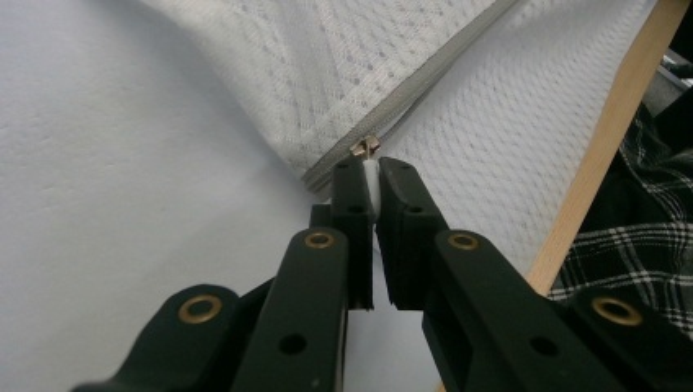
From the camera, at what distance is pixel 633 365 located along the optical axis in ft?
0.161

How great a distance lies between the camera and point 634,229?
0.245 meters

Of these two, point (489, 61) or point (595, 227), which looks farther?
point (595, 227)

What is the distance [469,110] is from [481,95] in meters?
0.013

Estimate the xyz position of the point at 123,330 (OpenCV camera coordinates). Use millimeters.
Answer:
(-65, 39, 103)

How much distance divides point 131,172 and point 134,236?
23 mm

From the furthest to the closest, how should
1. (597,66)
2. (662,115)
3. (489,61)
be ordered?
1. (662,115)
2. (597,66)
3. (489,61)

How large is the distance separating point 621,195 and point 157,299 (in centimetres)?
31.9

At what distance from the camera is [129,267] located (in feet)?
0.360

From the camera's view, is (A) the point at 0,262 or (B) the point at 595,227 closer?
(A) the point at 0,262

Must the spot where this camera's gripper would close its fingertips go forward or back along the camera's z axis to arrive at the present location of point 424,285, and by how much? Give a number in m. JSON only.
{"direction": "back", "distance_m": 0.030}

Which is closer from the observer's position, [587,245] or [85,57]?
[85,57]

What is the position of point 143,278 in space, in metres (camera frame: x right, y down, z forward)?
(-0.063, 0.026, 0.110)

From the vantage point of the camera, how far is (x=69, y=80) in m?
0.128

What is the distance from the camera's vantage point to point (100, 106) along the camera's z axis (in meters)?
0.127

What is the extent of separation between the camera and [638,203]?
0.265 metres

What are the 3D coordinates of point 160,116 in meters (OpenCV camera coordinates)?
(-0.069, -0.030, 0.132)

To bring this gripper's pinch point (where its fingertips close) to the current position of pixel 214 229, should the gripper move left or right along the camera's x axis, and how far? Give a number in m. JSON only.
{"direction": "left", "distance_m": 0.055}

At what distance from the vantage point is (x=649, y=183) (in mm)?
282

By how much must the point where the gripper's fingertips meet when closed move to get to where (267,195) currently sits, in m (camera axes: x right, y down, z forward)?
(-0.039, -0.002, 0.019)

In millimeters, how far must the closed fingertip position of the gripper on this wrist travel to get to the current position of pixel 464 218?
60

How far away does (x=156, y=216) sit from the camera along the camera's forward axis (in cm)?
11.7

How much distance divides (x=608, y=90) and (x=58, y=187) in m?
0.282

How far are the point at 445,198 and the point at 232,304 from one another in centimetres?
11.4

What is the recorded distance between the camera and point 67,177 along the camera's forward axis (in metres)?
0.115

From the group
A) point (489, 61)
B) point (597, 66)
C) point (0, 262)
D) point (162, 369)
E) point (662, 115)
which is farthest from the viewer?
point (662, 115)

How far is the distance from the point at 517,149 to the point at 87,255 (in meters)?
0.183
